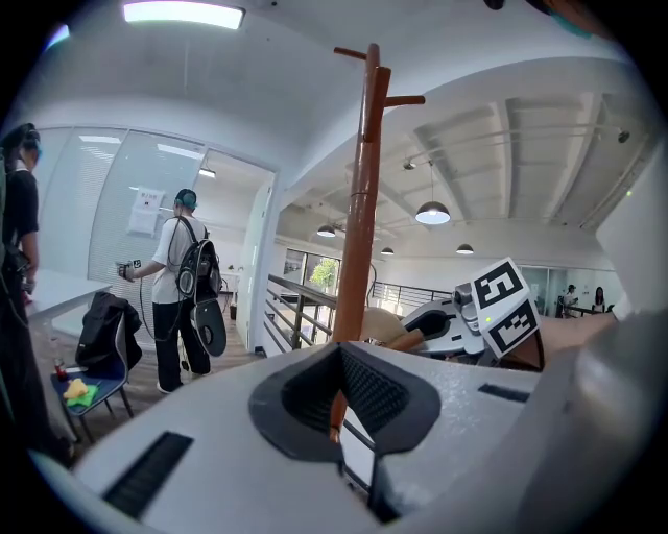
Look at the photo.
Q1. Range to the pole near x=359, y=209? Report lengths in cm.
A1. 16.6 centimeters from the camera.

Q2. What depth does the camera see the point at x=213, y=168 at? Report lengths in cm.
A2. The camera is 297.4 centimeters from the point at x=213, y=168.

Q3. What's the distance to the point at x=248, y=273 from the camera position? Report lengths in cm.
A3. 203.1 centimeters or so.

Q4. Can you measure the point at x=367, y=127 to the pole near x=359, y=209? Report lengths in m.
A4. I'd say 0.115 meters.

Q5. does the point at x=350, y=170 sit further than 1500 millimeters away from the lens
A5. Yes

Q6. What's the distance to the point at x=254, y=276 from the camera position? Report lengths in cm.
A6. 180.9 centimeters, roughly.

